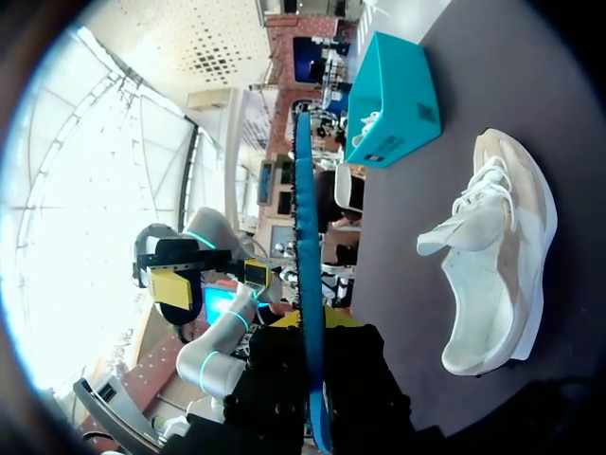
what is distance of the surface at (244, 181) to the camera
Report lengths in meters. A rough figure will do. 7.5
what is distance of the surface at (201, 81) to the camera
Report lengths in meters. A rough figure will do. 4.6
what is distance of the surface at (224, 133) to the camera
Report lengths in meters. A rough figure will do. 6.4
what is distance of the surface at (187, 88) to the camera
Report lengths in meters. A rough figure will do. 4.7
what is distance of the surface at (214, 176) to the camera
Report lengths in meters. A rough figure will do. 6.9
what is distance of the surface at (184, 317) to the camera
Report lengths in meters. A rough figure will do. 0.2
